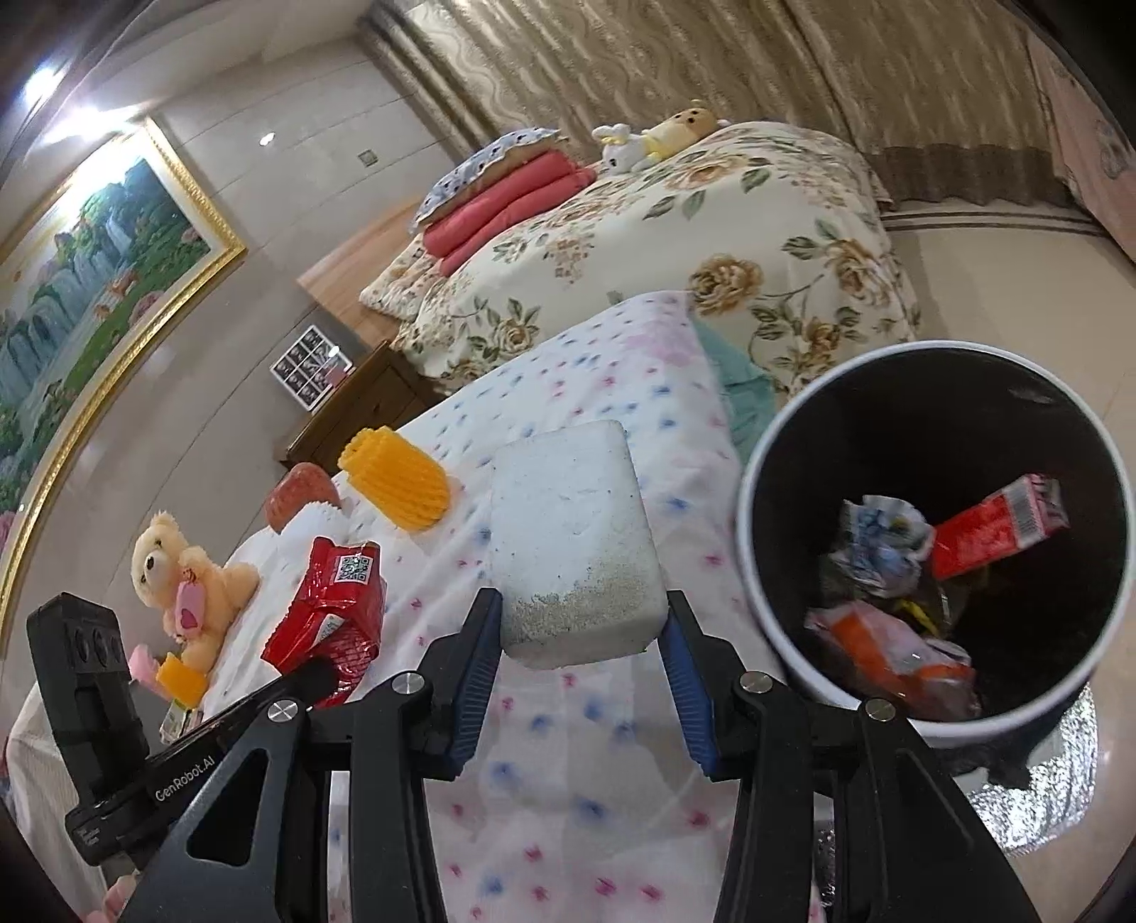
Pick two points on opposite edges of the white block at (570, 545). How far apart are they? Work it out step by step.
True size ≈ 4.6 cm
Edge pixels: (492, 559), (649, 532)
Size in the image = √((649 - 492)² + (559 - 532)²) = 159 px
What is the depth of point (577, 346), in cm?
35.6
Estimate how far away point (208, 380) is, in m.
1.176
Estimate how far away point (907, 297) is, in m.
0.592
